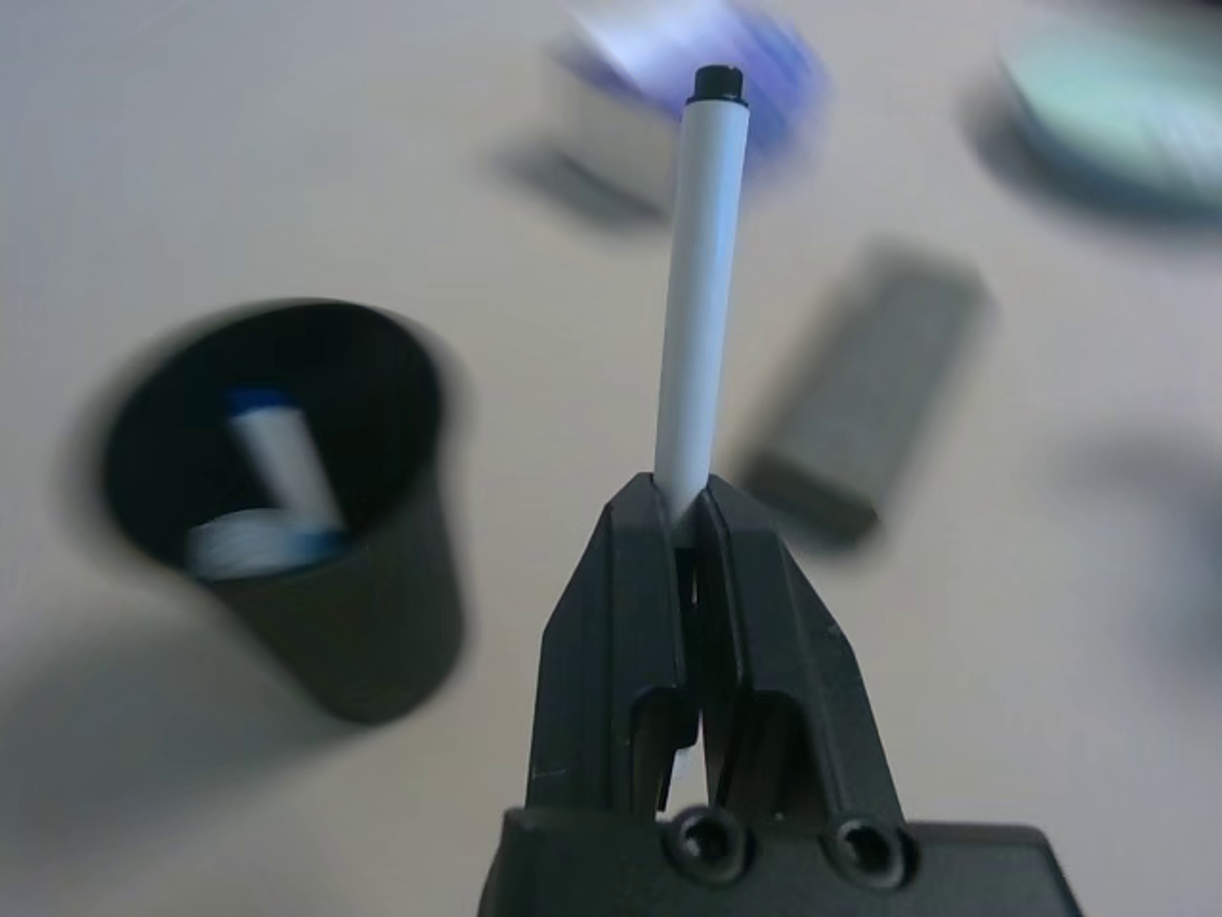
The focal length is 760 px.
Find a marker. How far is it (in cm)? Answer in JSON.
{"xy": [692, 285], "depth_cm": 11.4}
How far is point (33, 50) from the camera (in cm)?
57.8
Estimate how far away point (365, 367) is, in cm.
21.2
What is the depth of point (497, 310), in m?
0.40
